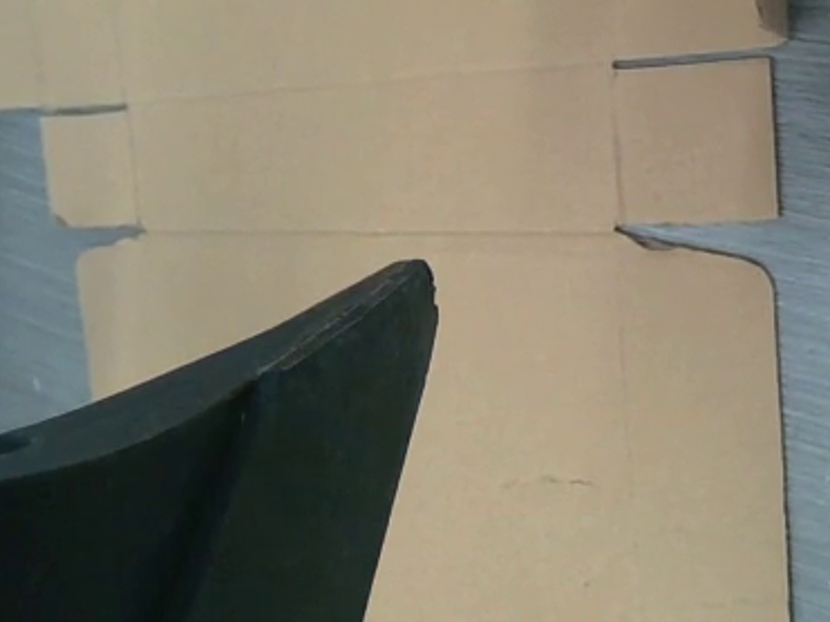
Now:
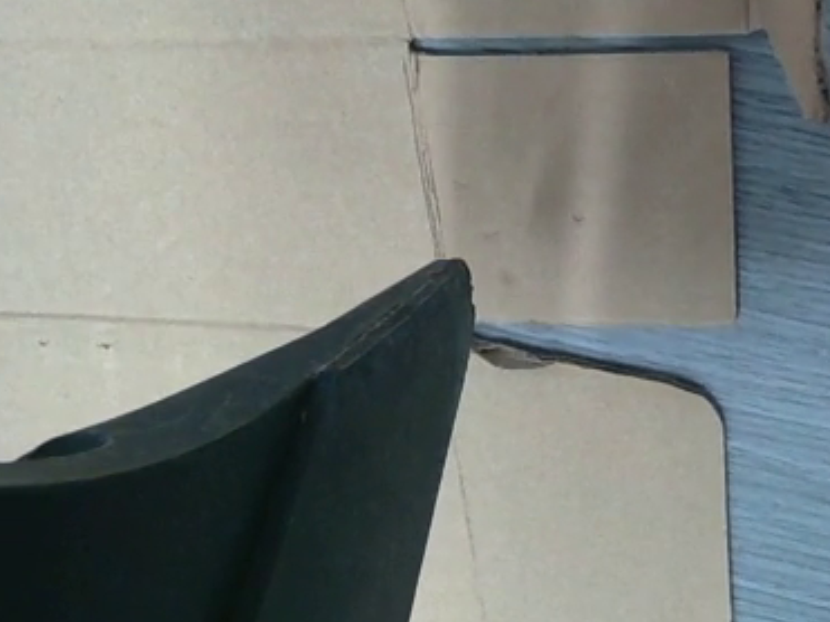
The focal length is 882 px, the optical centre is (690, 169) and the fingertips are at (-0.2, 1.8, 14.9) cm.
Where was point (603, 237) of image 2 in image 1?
[704, 168]
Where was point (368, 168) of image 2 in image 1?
[586, 134]
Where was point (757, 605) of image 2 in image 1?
[799, 430]
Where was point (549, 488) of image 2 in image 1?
[670, 337]
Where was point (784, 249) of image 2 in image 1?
[804, 171]
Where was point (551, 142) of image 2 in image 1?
[679, 114]
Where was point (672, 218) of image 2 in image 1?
[740, 155]
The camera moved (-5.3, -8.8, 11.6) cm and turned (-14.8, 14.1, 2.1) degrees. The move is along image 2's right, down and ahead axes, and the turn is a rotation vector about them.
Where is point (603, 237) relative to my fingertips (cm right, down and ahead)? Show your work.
Same point in image 1: (704, 168)
Lens distortion: small
Corrected for the turn = (704, 168) rotated by (14.8, -14.1, -2.1) degrees = (474, -66)
Parallax in y = -66 - 237 = -303 px
Pixels from centre = -66 - 169 = -235 px
Depth = (focal length · move down - pixels from centre · move ahead) / parallax = (882 · (-8.8) - (-235) · 11.6) / (-303) = (-7761.6 - (-2726)) / (-303) = -5035.6 / (-303) = 16.6 cm
Right of the camera = (x - centre x) · depth / focal length = (603 - 690) · 16.6 / 882 = -1.6 cm
Down from the camera = (y - centre y) · depth / focal length = (237 - 169) · 16.6 / 882 = 1.3 cm
Offset = (right, down, depth) - fingertips = (-1.6, 1.3, 16.6) - (-0.2, 1.8, 14.9) = (-1.4, -0.5, 1.7) cm
Is that point where the fingertips would close? maybe
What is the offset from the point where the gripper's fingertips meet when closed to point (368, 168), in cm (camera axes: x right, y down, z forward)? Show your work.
Same point in image 1: (586, 134)
Lens distortion: small
Corrected for the turn = (586, 134) rotated by (14.8, -14.1, -2.1) degrees = (337, -104)
Parallax in y = -104 - 168 = -272 px
Pixels from centre = -104 - 169 = -273 px
Depth = (focal length · move down - pixels from centre · move ahead) / parallax = (882 · (-8.8) - (-273) · 11.6) / (-272) = (-7761.6 - (-3166.8)) / (-272) = -4594.8 / (-272) = 16.9 cm
Right of the camera = (x - centre x) · depth / focal length = (368 - 690) · 16.9 / 882 = -6.2 cm
Down from the camera = (y - centre y) · depth / focal length = (168 - 169) · 16.9 / 882 = 0.0 cm
Offset = (right, down, depth) - fingertips = (-6.2, 0.0, 16.9) - (-0.2, 1.8, 14.9) = (-6.0, -1.8, 2.0) cm
Is that point where the fingertips would close? no
